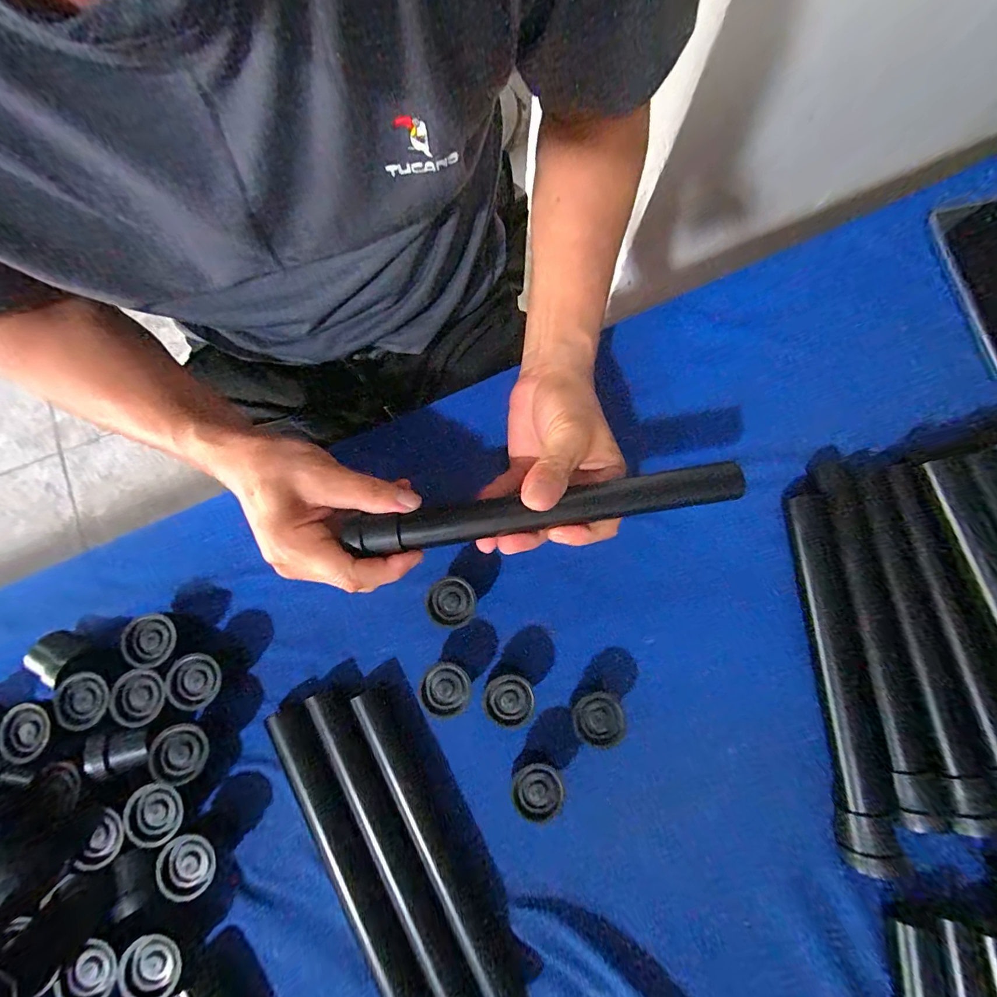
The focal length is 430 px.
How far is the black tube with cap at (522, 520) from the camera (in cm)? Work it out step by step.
Opposite edges: (338, 540), (745, 482)
Real size ~ 26.1 cm
Apparent size = sqrt((745 - 338)**2 + (540 - 482)**2) = 411 px
Depth = focal length * real size / apparent size = 430 * 26.1 / 411 = 27.3 cm
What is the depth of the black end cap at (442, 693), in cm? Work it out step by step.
Opposite edges: (444, 661), (444, 717)
Real size ~ 3.9 cm
Apparent size = 717 - 661 = 56 px
Depth = focal length * real size / apparent size = 430 * 3.9 / 56 = 29.9 cm
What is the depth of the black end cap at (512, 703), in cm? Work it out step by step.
Opposite edges: (509, 673), (509, 727)
Real size ~ 3.7 cm
Apparent size = 727 - 673 = 54 px
Depth = focal length * real size / apparent size = 430 * 3.7 / 54 = 29.5 cm
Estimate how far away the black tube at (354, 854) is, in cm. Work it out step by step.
Opposite edges: (280, 709), (407, 996)
Real size ~ 20.5 cm
Apparent size = sqrt((407 - 280)**2 + (996 - 709)**2) = 314 px
Depth = focal length * real size / apparent size = 430 * 20.5 / 314 = 28.1 cm
